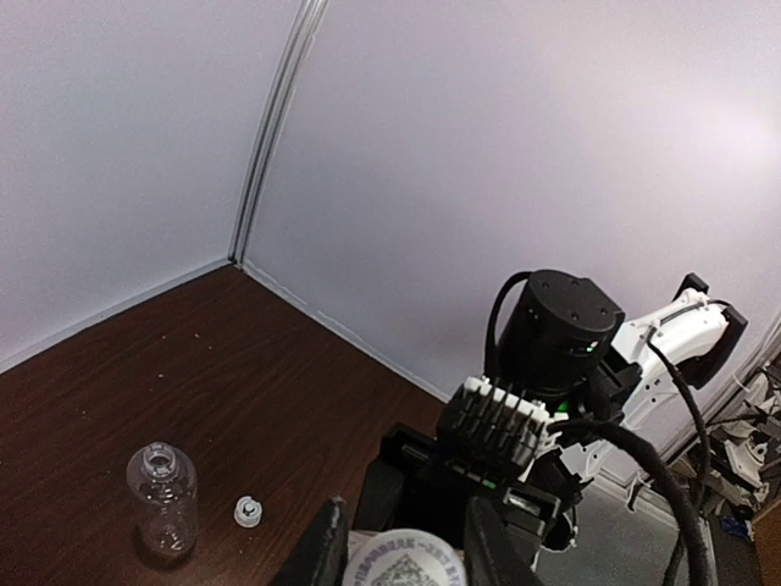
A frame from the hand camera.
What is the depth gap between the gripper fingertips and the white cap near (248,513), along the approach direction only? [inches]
8.6 inches.
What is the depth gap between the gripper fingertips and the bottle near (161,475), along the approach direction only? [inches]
5.4 inches.
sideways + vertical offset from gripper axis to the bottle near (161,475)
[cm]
20.4 centimeters to the left, 16.2 centimeters down.
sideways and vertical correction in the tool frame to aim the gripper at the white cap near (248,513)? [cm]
18.4 centimeters to the left, 31.1 centimeters down.
